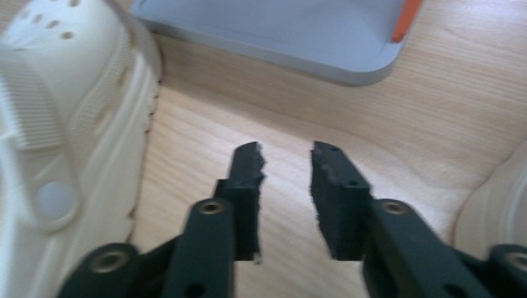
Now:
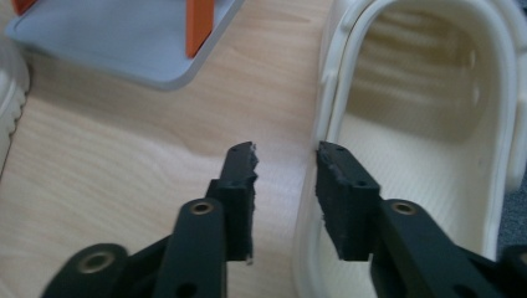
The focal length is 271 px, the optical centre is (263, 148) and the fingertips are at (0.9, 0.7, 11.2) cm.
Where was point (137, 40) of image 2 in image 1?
[302, 18]
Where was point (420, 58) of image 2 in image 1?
out of view
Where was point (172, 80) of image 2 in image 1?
[371, 71]
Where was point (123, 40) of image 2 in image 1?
[282, 18]
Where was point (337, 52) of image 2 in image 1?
out of view
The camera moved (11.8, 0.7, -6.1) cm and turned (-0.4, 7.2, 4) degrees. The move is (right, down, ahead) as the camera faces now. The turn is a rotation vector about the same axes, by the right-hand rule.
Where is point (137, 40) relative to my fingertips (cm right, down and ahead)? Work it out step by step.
In image 1: (302, 18)
Lens distortion: small
Without the rotation = (302, 18) rotated by (0.4, -7.2, -4) degrees = (259, 16)
Parallax in x = 259 − 137 = 122 px
Pixels from centre = 259 − 263 = -4 px
Depth = (focal length × move right − pixels from centre × move ahead) ÷ parallax = (271 × 11.8 − (-4) × (-6.1)) ÷ 122 = (3197.8 − 24.4) ÷ 122 = 3173.4 ÷ 122 = 26.0 cm
Right of the camera = (x − centre x) × depth ÷ focal length = (137 − 263) × 26.0 ÷ 271 = -12.1 cm
Down from the camera = (y − centre y) × depth ÷ focal length = (40 − 148) × 26.0 ÷ 271 = -10.4 cm
From the fingertips = (right, down, depth) − fingertips = (-12.1, -10.4, 26.0) − (0.9, 0.7, 11.2) = (-13.0, -11.1, 14.8) cm
If I closed now, would that point be between the fingertips? no
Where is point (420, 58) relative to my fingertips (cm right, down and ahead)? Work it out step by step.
In image 1: out of view, so can't triangulate
Depth ≈ 20.2 cm
Right of the camera ≈ 11.9 cm
Down from the camera ≈ -6.8 cm
From the fingertips = (right, down, depth) − fingertips = (11.9, -6.8, 20.2) − (0.9, 0.7, 11.2) = (11.0, -7.5, 9.0) cm
If I closed now, would that point be between the fingertips? no
